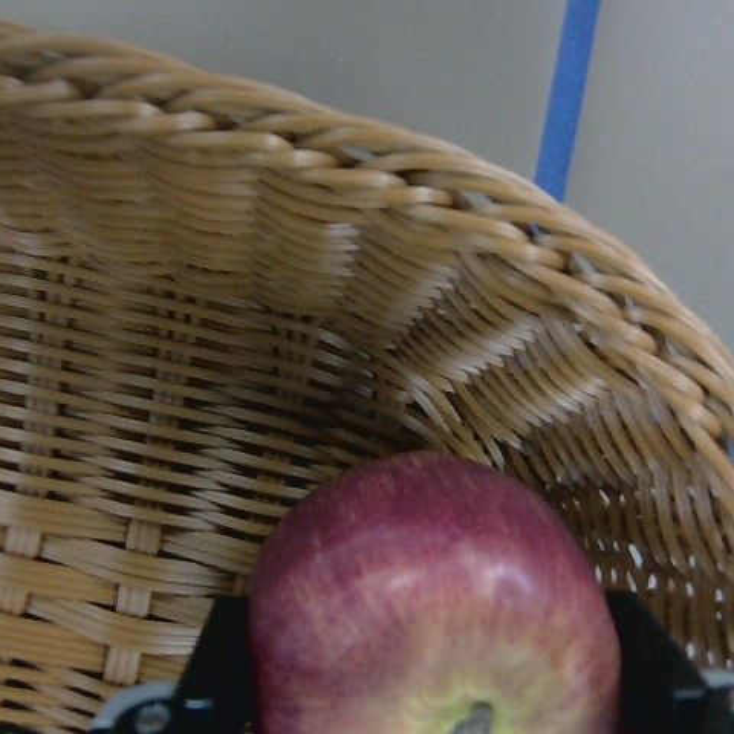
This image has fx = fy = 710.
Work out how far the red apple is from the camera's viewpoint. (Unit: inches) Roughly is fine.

approximately 5 inches

